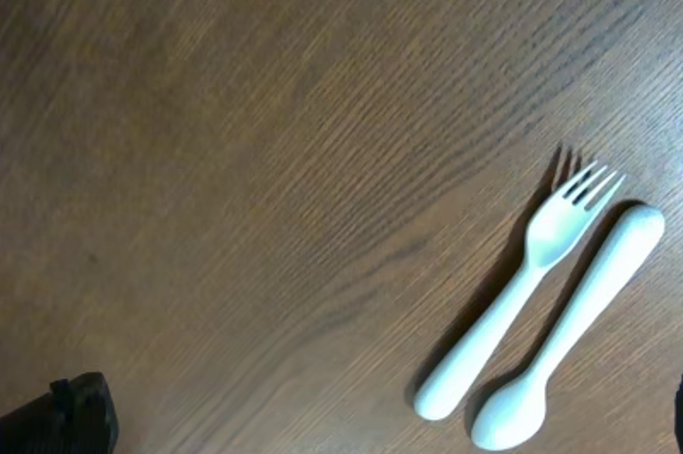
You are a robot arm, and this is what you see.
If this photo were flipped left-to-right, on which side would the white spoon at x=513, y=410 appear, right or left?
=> left
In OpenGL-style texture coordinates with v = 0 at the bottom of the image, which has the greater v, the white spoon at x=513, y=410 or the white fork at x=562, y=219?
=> the white fork
